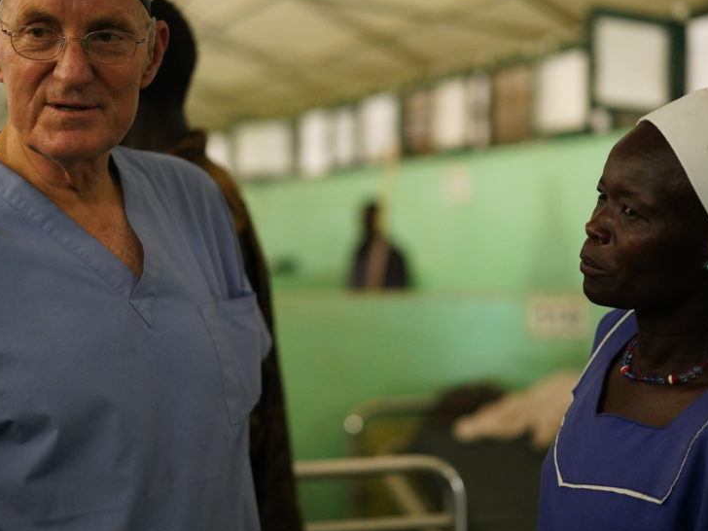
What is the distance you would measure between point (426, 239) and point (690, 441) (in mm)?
5608

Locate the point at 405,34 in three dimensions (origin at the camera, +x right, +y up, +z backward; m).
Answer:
(0.38, 1.70, -6.73)

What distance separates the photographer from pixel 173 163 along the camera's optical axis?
1.40 m

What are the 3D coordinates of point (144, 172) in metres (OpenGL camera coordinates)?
(-0.30, 0.13, -1.32)

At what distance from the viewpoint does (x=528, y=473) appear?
3900 millimetres

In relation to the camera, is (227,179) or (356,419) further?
(356,419)

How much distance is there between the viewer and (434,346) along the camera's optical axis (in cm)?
490

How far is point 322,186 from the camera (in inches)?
311

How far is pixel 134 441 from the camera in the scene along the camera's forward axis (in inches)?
42.1

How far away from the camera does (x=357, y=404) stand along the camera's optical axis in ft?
15.6

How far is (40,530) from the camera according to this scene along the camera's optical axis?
1.03m

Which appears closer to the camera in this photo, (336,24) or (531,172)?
(531,172)

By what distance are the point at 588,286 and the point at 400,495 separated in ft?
9.77

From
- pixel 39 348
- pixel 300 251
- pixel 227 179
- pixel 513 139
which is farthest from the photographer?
pixel 300 251

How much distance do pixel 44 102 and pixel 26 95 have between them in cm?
2

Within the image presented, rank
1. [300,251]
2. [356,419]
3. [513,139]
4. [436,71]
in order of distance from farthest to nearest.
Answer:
[300,251] → [436,71] → [513,139] → [356,419]

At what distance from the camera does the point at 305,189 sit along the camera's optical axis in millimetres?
8125

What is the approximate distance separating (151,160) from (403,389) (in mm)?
3641

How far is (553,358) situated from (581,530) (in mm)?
3881

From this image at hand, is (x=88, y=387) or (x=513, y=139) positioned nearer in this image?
(x=88, y=387)

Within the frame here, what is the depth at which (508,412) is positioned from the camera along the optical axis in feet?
14.7

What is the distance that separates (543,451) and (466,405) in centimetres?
62

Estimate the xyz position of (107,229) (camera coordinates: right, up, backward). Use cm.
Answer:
(-32, 5, -118)
